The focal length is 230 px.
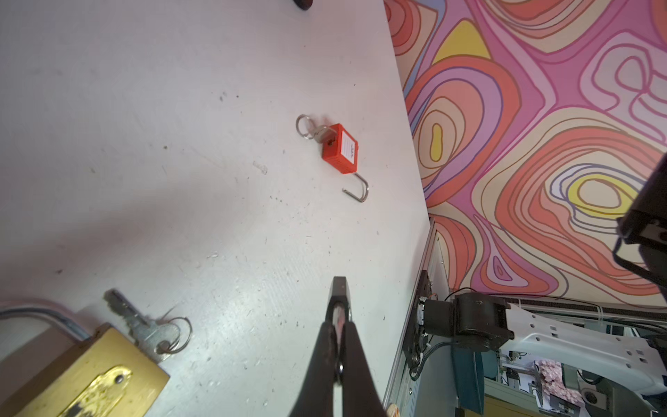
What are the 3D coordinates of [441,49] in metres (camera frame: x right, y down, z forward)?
(0.243, -0.335, 0.537)

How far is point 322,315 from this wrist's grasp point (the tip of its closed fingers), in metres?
0.157

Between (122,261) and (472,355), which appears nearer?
(122,261)

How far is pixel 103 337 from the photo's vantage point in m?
0.099

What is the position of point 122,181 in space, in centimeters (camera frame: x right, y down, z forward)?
(-10.9, -1.1, 11.9)

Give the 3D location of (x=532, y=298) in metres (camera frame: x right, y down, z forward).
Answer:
(0.580, 0.258, 0.686)

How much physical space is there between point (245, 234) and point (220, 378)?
0.088 m

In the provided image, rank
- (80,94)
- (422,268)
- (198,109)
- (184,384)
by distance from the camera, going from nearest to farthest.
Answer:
1. (80,94)
2. (184,384)
3. (198,109)
4. (422,268)

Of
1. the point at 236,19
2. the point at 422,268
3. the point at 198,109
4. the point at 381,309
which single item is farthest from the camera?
the point at 422,268

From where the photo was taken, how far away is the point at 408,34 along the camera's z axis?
55.6 cm

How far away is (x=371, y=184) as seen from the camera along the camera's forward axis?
14.46 inches

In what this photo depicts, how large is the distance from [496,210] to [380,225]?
0.439 m

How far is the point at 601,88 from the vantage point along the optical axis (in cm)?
44.5

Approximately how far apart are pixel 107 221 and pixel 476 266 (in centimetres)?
84.6

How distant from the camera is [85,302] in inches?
4.14

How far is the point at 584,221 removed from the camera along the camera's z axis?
54.9 centimetres

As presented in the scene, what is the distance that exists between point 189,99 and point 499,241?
77.5 centimetres

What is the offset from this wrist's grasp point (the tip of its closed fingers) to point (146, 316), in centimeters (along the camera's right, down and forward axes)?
(-9.9, 0.4, 2.9)

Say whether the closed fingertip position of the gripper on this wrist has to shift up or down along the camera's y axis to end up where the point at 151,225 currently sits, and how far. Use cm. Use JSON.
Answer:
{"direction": "up", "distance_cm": 4.0}

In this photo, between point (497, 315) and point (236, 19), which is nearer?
point (236, 19)

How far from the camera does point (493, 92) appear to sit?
0.524 m

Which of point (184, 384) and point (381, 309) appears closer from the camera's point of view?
point (184, 384)

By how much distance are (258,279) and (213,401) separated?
0.073 metres

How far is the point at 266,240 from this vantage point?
19.1cm

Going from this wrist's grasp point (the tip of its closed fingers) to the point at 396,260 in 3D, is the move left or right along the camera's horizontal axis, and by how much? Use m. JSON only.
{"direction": "right", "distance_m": 0.113}

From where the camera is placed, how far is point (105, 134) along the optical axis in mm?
116
